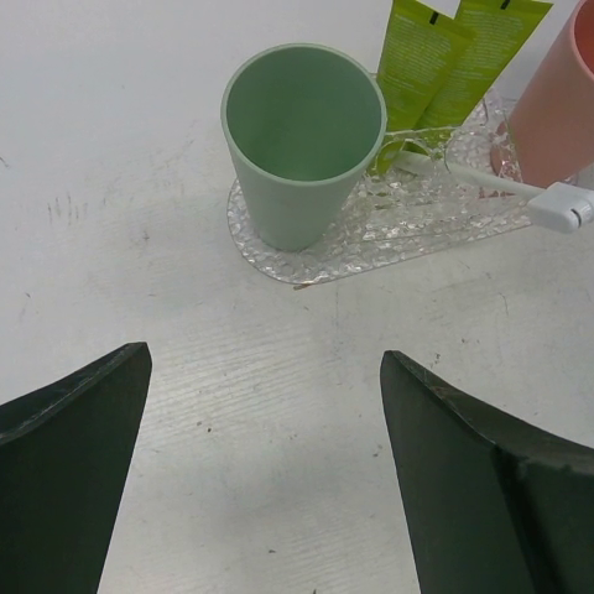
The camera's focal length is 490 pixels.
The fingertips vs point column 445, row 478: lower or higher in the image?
higher
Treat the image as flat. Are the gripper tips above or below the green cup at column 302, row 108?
below
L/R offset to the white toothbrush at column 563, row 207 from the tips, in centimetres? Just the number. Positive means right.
+14.0
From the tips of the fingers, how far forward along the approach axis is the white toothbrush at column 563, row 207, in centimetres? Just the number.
10.2
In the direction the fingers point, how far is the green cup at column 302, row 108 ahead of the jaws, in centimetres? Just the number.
20.6
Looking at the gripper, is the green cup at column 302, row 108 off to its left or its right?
right
